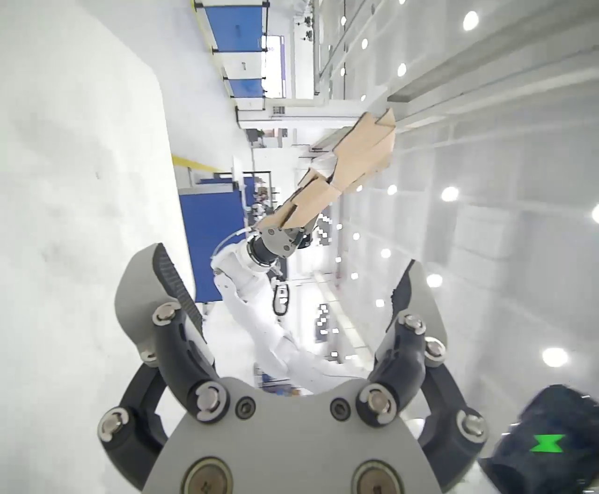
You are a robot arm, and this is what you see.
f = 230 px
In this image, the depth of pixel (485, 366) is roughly 4.030 meters.
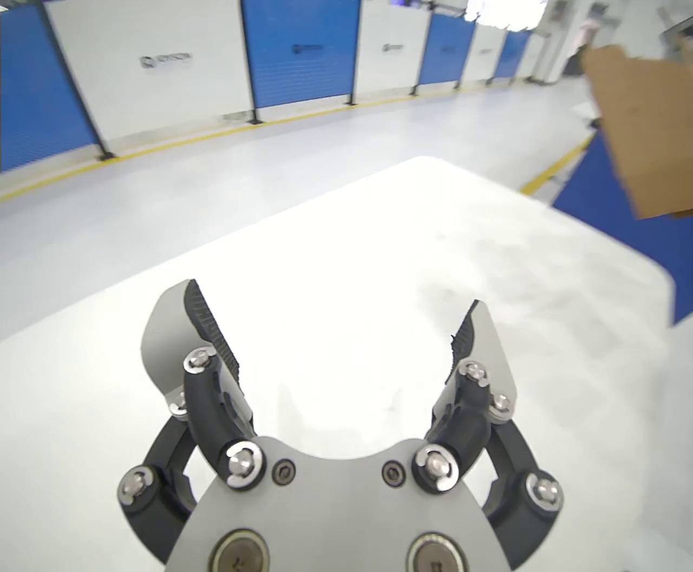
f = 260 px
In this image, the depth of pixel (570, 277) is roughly 0.413 meters.
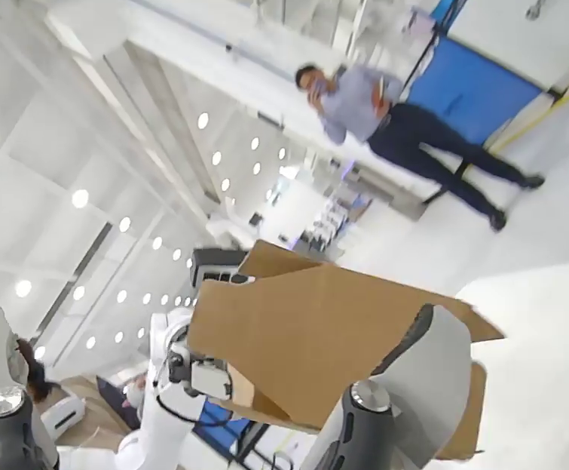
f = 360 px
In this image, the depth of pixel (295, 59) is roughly 3.115 meters.
